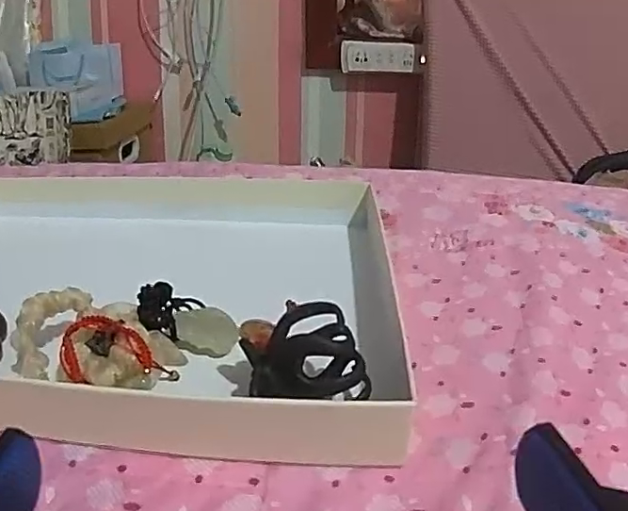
i need the depth for pixel (459, 37) -> 98.5 centimetres
i need the depth for pixel (507, 408) -> 24.1 centimetres
i need the depth for pixel (177, 344) -> 27.2 centimetres
i need the depth for pixel (223, 493) -> 20.0 centimetres
